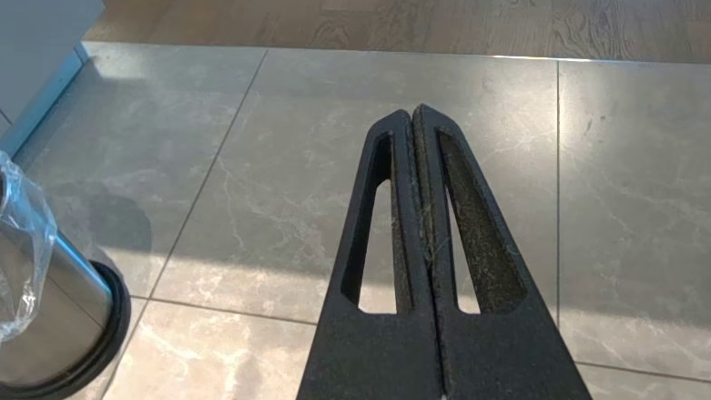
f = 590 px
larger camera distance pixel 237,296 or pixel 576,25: pixel 576,25
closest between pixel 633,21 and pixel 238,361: pixel 238,361
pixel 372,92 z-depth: 41 in
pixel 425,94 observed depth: 38 in
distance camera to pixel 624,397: 27 in
